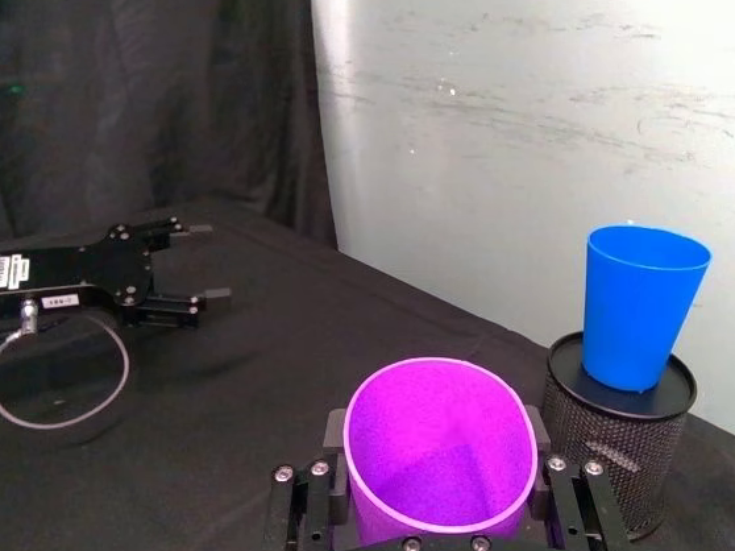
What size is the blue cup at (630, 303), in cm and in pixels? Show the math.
True size ≈ 9.8 cm
Endpoints: (604, 383), (656, 228)
Size in the image = √((656 - 604)² + (383 - 228)²) = 163 px
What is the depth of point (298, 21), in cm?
93.1
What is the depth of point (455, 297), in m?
0.984
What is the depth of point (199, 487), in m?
0.345
